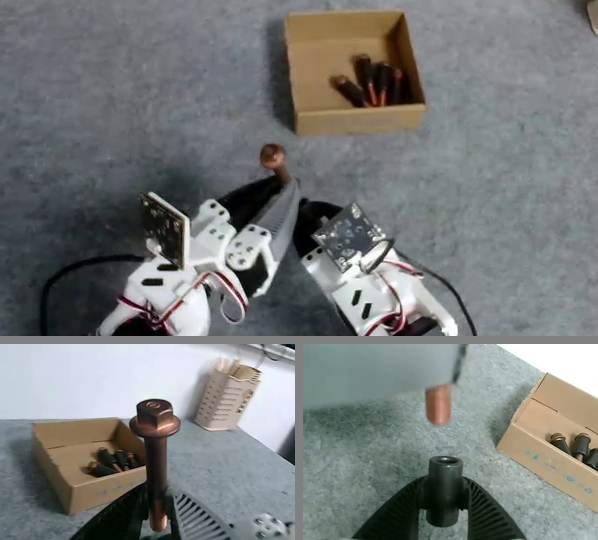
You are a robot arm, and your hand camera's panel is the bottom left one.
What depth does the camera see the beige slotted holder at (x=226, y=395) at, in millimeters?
622 millimeters

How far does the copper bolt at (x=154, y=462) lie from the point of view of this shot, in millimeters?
110 millimeters

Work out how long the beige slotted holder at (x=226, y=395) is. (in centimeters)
20.1 centimeters

